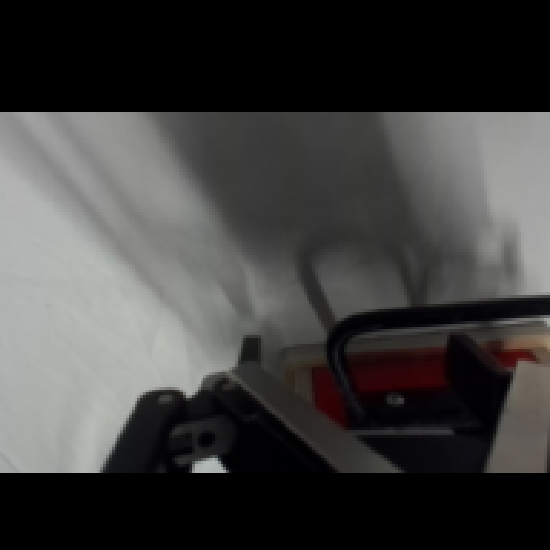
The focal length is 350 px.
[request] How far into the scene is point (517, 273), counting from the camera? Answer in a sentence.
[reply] The depth at point (517, 273) is 17.0 cm.
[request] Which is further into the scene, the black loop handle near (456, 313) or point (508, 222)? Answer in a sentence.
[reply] As for the black loop handle near (456, 313) and point (508, 222), the farther away is point (508, 222).
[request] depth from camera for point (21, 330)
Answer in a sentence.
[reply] The camera is separated from point (21, 330) by 19.0 cm.
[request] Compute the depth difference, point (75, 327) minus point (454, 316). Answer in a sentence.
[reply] Along the depth axis, point (75, 327) lies beyond point (454, 316) by 5.7 cm.
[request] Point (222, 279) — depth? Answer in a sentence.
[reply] Point (222, 279) is at a depth of 17.2 cm.
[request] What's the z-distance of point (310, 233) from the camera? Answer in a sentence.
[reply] In this image, the depth of point (310, 233) is roughly 16.0 cm.
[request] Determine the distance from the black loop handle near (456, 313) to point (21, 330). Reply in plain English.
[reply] Straight-line distance, the black loop handle near (456, 313) to point (21, 330): 21.6 cm.
